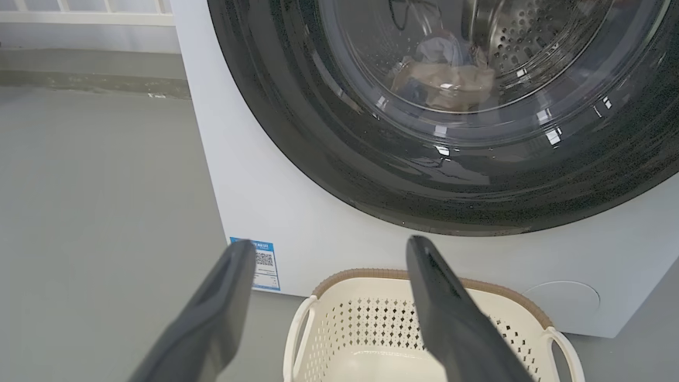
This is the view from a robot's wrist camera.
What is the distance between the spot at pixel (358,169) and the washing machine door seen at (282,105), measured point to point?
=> Roughly 9.9 centimeters
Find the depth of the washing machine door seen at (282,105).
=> Roughly 35.9 centimeters
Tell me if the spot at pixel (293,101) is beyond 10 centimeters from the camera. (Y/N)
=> Y
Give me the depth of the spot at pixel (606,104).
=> Roughly 32.6 centimeters
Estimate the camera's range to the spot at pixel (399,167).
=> Roughly 38.3 centimeters
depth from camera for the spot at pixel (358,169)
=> Roughly 38.7 centimeters
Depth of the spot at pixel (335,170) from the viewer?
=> Roughly 39.0 centimeters
